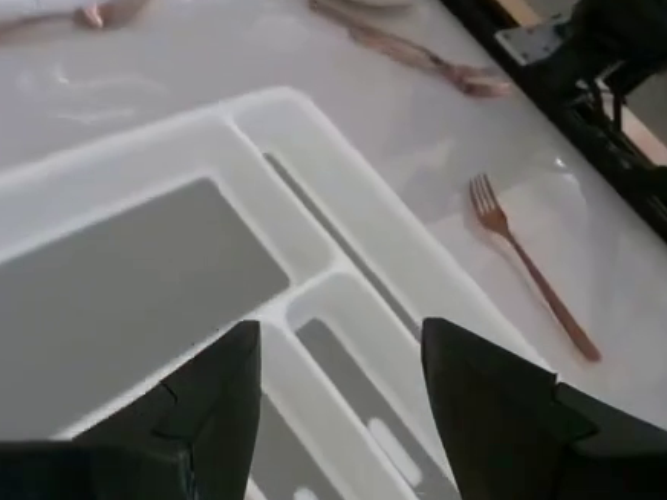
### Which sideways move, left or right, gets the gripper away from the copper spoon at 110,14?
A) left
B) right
B

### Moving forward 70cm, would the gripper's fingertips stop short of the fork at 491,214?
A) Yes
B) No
B

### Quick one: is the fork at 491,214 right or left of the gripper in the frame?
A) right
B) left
A

